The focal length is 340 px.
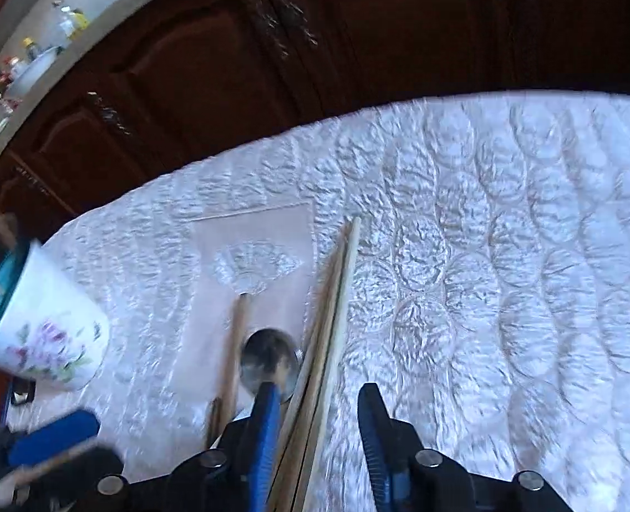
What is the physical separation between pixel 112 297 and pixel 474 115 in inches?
13.58

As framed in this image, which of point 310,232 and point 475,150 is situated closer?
point 475,150

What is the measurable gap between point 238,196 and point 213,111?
501 mm

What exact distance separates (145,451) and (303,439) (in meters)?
0.122

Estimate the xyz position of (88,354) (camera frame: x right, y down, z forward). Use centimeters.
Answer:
(-20.3, 8.0, 24.7)

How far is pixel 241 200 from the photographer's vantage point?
24.0 centimetres

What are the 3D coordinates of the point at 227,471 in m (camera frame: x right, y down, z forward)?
(-0.022, 0.053, 0.071)

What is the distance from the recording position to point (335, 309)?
0.190 meters

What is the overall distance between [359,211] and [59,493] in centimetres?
21.5

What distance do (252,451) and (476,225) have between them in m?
0.161

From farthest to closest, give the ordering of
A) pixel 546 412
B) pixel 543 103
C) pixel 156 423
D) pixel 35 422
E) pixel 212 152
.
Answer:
1. pixel 212 152
2. pixel 35 422
3. pixel 156 423
4. pixel 543 103
5. pixel 546 412

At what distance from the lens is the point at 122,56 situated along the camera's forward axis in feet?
1.695

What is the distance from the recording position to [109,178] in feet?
2.543

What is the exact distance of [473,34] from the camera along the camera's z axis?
455 millimetres

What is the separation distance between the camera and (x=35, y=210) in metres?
0.851

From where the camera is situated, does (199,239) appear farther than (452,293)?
Yes

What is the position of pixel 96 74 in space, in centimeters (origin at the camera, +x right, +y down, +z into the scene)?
(-44.7, -40.4, 53.6)

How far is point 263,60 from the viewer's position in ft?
1.807

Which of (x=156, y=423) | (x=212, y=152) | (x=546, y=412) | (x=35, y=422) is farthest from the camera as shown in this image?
(x=212, y=152)

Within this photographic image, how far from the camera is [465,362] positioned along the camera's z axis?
0.490ft

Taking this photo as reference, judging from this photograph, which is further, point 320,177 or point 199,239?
point 199,239

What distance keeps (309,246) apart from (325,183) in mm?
42

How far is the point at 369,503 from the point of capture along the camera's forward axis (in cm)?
12.4
